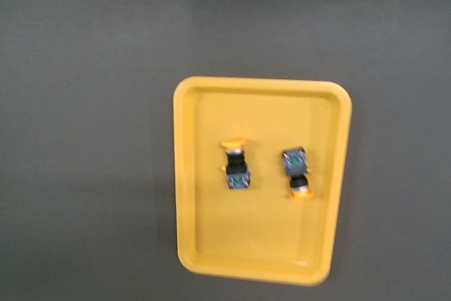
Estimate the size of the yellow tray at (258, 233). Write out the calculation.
Physical span ≈ 33.5 cm
Edge pixels: (255, 279), (263, 79)
Span in the image = √((263 − 255)² + (279 − 79)²) = 200 px
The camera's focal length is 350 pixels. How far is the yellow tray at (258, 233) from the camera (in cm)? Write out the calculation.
Distance from the camera = focal length × physical span / span in the image = 350 × 33.5 / 200 = 58.6 cm
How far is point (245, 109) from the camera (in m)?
0.546
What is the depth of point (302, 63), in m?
0.514
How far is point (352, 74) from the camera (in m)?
0.509
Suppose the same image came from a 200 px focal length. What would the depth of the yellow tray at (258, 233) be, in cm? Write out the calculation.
Distance from the camera = focal length × physical span / span in the image = 200 × 33.5 / 200 = 33.5 cm
